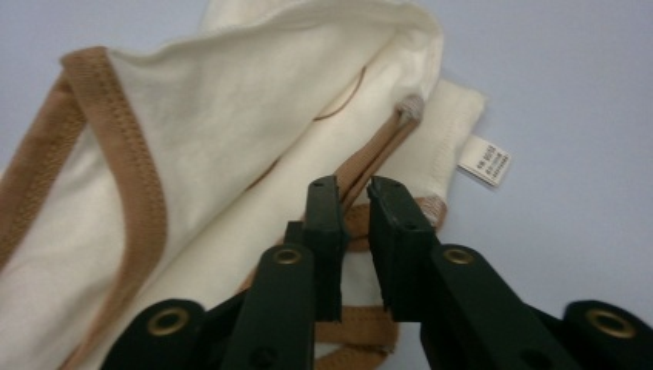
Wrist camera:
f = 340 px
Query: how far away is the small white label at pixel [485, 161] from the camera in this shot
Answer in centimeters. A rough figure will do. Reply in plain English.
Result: The small white label at pixel [485, 161] is at a depth of 15 centimeters.
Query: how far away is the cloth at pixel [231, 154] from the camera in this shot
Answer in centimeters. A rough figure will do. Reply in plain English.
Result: The cloth at pixel [231, 154] is at a depth of 12 centimeters.
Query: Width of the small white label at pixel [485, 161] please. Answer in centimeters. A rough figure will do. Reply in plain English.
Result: Measured across, the small white label at pixel [485, 161] comes to 2 centimeters.
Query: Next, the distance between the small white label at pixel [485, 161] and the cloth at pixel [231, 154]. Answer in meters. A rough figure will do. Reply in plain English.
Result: The 3D distance between the small white label at pixel [485, 161] and the cloth at pixel [231, 154] comes to 0.11 meters.
